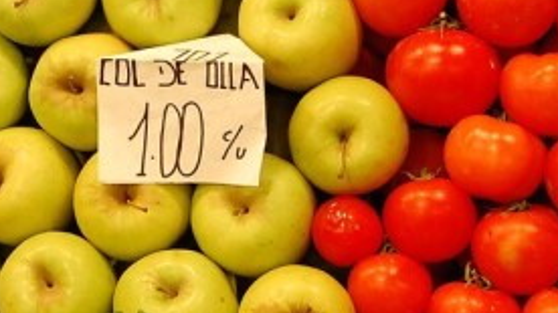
**Please report the distance between the lens and the white paper price card at x=182, y=114.**
109 cm

**Quick one: depth of pixel x=288, y=61?**
108 cm

**I'd like the distance from the camera to pixel x=405, y=305.**
106 cm

**If you measured straight from the white paper price card at x=182, y=114 to pixel x=120, y=235 with a ruler, what would you get?**
8 cm

**So how far away from us is pixel x=120, y=235 in this picture?**
109 cm

**Measure the straight-line distance from pixel x=269, y=57 to pixel x=288, y=61.**
1 cm

**Need depth of pixel x=269, y=57 from the camera.**
108 cm

